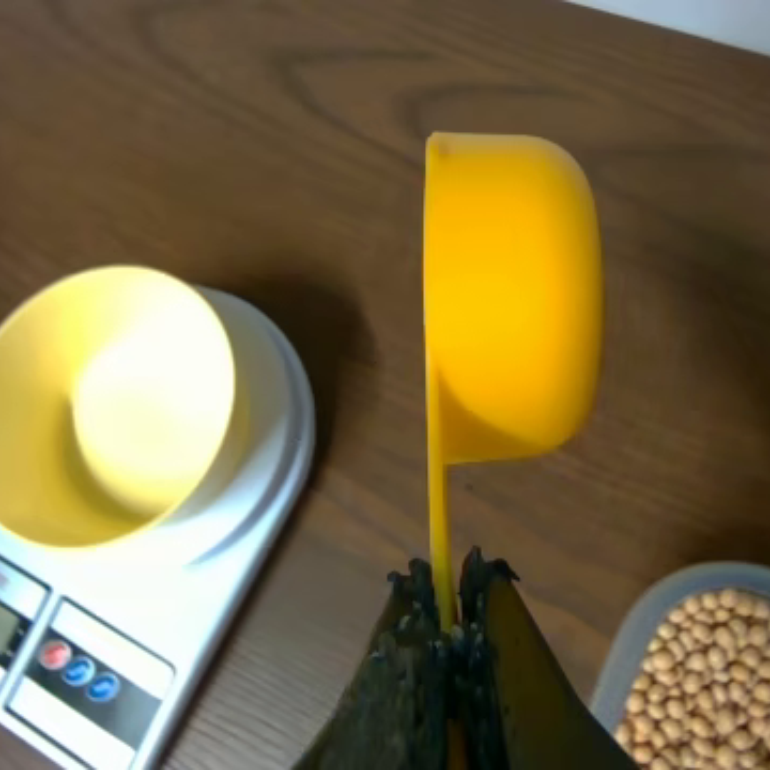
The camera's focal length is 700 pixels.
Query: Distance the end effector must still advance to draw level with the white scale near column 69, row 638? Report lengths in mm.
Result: The white scale near column 69, row 638 is 162 millimeters ahead.
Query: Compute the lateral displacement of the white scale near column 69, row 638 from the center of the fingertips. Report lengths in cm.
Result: It's 16.5 centimeters left.
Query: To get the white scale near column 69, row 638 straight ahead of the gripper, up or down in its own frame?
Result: The gripper should go down.
